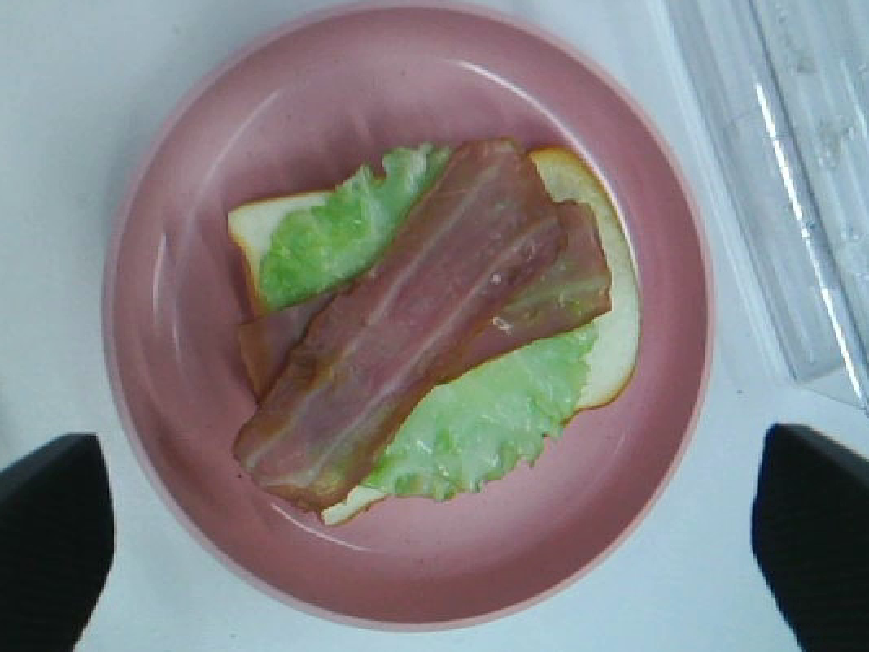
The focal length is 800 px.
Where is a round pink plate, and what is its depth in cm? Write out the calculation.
Position in the image: (355, 82)
Edge pixels: (406, 2), (406, 626)
Span in pixels = 626 - 2 = 624 px
True span ~ 20.8 cm
Depth = focal length * true span / span in pixels = 800 * 20.8 / 624 = 26.7 cm
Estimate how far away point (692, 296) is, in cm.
29.8
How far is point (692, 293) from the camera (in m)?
0.298
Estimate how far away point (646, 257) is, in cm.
30.7
